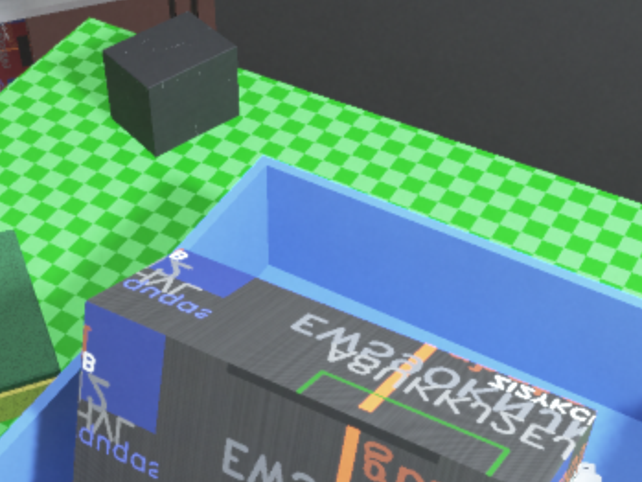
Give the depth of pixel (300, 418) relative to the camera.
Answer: Approx. 40.0 centimetres
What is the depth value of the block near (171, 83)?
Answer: Approx. 68.6 centimetres
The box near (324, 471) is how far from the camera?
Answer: Approx. 40.3 centimetres
